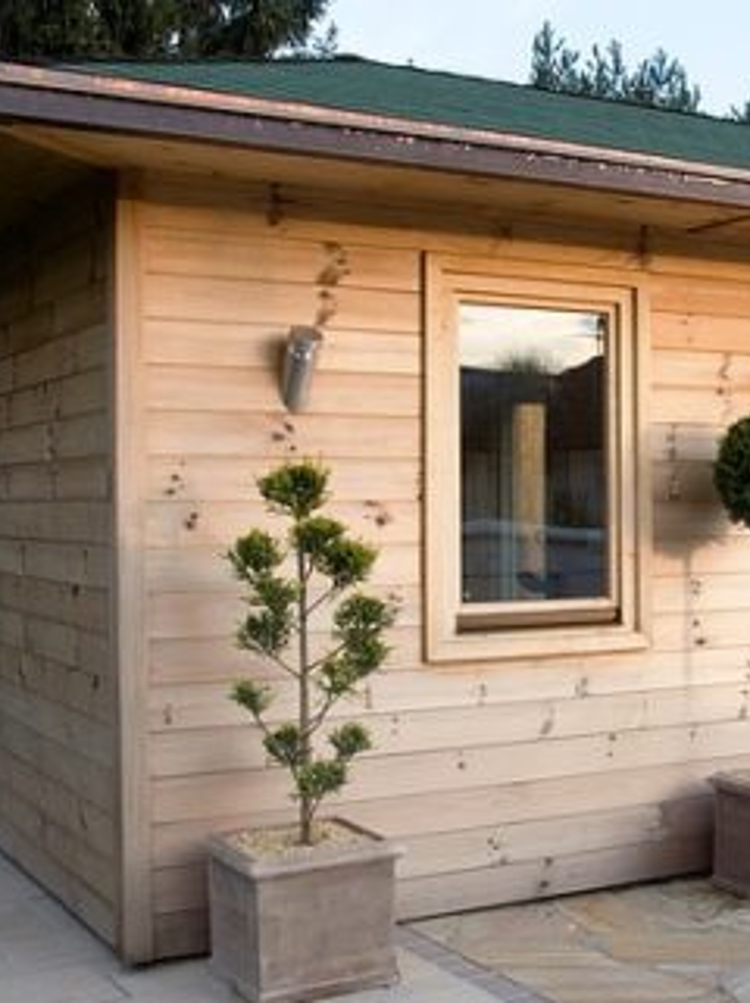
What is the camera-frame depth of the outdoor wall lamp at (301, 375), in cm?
438.7
